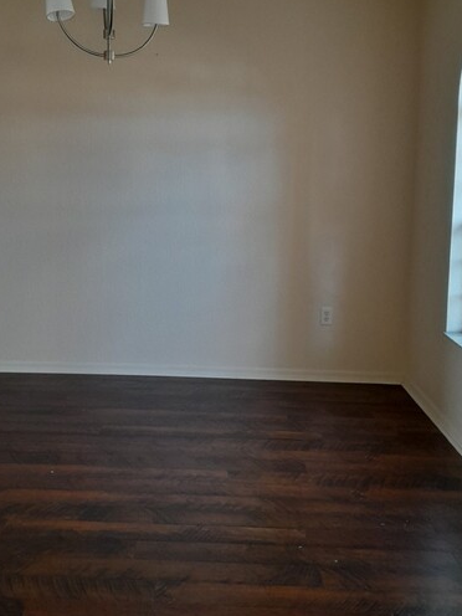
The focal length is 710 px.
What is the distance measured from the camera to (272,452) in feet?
12.1

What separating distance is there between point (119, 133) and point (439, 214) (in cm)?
209

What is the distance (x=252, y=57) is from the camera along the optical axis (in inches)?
181

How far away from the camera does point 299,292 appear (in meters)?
4.86

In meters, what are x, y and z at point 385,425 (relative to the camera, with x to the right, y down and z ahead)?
(0.86, 0.65, 4.16)

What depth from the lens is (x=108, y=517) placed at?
2950 mm

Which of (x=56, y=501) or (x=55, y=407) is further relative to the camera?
(x=55, y=407)

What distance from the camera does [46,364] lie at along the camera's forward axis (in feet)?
16.0

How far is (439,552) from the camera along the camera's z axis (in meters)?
2.84

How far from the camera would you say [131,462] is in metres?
3.49

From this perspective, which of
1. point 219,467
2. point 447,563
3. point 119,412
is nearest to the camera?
point 447,563

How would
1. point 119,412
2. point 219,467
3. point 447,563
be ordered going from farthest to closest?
1. point 119,412
2. point 219,467
3. point 447,563

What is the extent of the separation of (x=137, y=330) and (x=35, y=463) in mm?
1576

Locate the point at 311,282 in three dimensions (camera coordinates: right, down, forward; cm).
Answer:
(53, -18, 485)

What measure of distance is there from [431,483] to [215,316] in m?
1.91

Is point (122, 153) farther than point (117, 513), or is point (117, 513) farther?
point (122, 153)

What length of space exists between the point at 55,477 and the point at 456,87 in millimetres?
2905

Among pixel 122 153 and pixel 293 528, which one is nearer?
pixel 293 528

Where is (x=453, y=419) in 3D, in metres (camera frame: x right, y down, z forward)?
(1.18, 0.58, 3.98)

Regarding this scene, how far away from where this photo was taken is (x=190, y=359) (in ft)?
16.1

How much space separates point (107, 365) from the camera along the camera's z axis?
488cm

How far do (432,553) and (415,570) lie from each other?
0.16 meters

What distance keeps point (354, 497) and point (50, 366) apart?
2.46 metres
